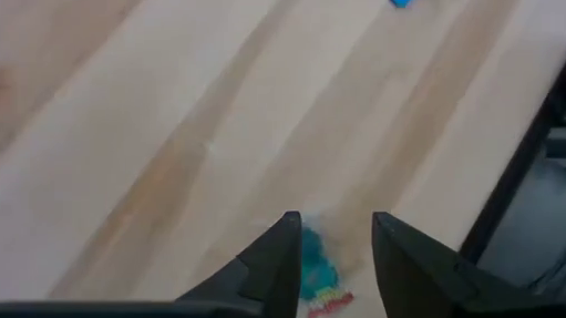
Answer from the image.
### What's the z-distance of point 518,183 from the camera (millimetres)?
243 millimetres

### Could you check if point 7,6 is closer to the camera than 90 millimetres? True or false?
false

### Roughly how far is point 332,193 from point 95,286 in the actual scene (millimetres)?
122 millimetres

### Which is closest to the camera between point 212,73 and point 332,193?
point 212,73

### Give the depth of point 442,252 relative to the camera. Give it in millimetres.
75 millimetres

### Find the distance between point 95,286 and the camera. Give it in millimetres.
161 millimetres

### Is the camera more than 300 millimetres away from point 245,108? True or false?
false

